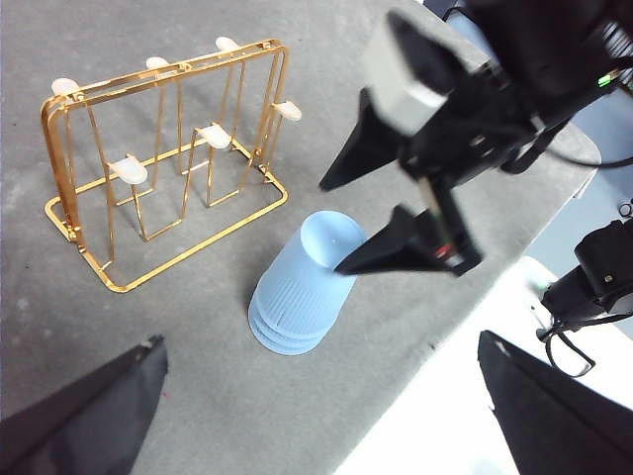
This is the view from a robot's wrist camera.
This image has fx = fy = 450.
Can you estimate how wide the blue cup actually is?
A. 262 millimeters
B. 72 millimeters
C. 137 millimeters
D. 37 millimeters
Answer: B. 72 millimeters
distance camera the blue cup
A. 117 millimeters
B. 65 millimeters
C. 209 millimeters
D. 375 millimeters
Answer: D. 375 millimeters
